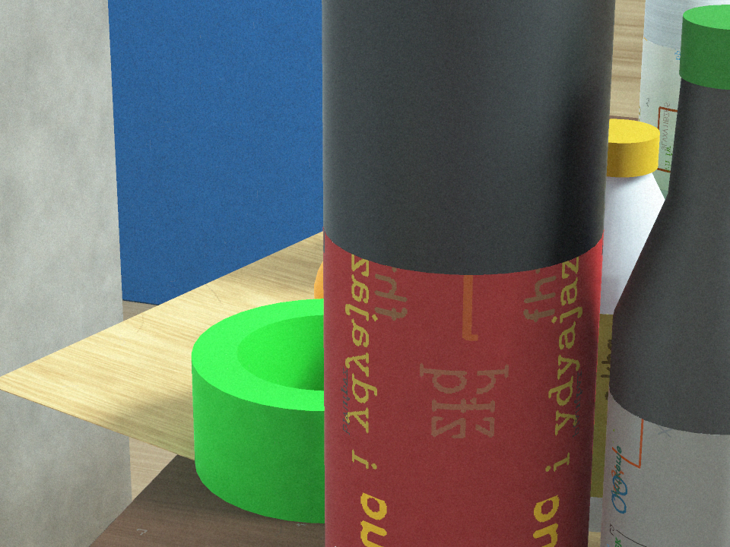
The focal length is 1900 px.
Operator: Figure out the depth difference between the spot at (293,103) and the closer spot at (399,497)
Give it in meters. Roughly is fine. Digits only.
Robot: 2.22
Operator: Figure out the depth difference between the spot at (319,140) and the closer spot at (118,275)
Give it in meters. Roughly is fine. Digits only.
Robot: 1.39
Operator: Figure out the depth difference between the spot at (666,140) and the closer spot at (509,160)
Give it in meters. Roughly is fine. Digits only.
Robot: 0.43
